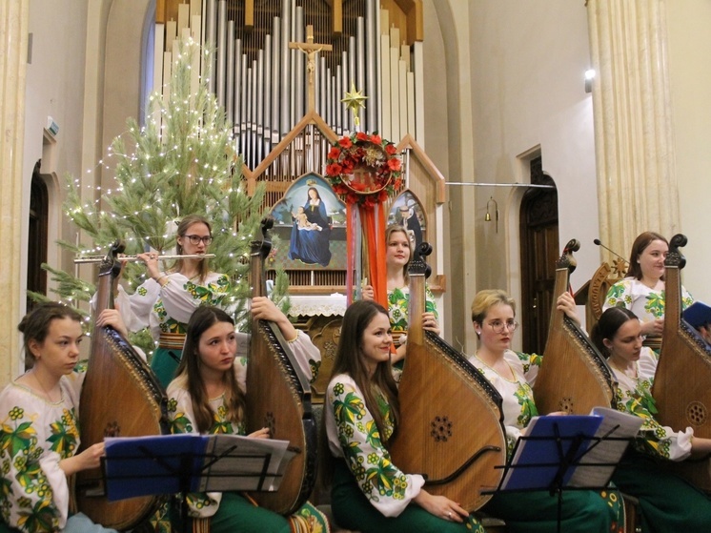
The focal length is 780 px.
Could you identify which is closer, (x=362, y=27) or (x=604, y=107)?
(x=604, y=107)

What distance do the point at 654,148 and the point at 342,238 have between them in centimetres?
315

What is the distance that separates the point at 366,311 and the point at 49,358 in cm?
122

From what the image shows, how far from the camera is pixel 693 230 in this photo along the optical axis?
6375mm

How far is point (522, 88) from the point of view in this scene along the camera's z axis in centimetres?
872

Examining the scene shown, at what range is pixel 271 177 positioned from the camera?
8320 millimetres

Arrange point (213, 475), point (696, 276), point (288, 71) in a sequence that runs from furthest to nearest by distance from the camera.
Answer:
1. point (288, 71)
2. point (696, 276)
3. point (213, 475)

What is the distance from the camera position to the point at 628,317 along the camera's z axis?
3.69 m

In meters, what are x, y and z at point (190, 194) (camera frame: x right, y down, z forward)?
(-1.32, -0.58, 6.26)

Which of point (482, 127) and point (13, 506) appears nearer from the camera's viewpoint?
point (13, 506)

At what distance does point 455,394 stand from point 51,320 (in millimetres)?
1531

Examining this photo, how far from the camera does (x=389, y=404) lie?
3.18 meters

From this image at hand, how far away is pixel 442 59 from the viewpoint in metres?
10.8

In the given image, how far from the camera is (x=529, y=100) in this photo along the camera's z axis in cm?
857

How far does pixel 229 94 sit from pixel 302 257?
2.71 metres

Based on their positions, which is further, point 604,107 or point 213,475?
point 604,107

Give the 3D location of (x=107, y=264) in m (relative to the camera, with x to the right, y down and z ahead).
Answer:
(-0.99, -0.01, 3.10)

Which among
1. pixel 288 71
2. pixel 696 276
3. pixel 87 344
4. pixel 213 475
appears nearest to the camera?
pixel 213 475

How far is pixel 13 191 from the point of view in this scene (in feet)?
16.8

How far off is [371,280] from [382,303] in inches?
6.8

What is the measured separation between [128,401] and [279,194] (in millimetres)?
5526

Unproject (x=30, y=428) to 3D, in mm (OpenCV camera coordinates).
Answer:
(-1113, 556, 2680)

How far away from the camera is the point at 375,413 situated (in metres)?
3.11
